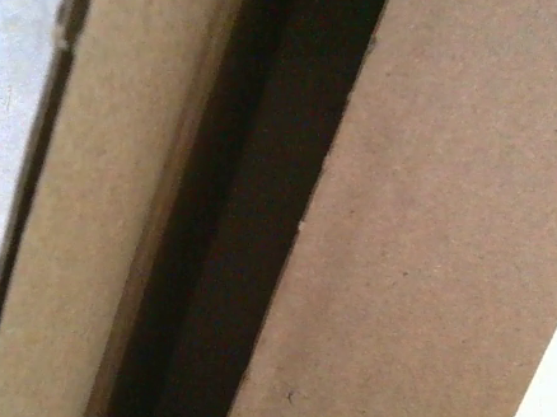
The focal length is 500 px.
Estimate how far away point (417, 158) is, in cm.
7.8
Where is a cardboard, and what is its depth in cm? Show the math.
Location: (477, 163)
Edge pixels: (295, 244), (547, 341)
Size in pixels = √((547 − 295)² + (341 − 244)²) = 270 px
True size ≈ 4.4 cm
Depth = focal length × true size / size in pixels = 500 × 4.4 / 270 = 8.1 cm
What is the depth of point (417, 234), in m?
0.08
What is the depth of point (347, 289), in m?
0.08
